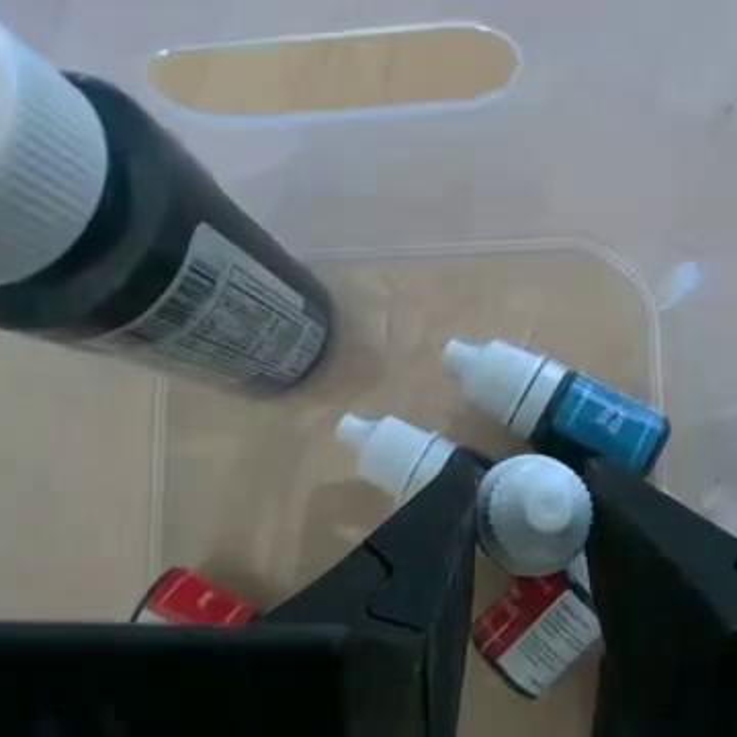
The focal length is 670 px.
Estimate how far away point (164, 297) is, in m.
0.090
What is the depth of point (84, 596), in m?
0.159
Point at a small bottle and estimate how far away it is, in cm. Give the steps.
Pixel: (580, 422)
Opposite edges: (442, 353), (655, 460)
Span in the image = √((655 - 442)² + (460 - 353)²) = 238 px
Actual span ≈ 5.2 cm
Distance = focal length × actual span / span in the image = 670 × 5.2 / 238 = 14.6 cm
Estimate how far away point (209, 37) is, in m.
0.174
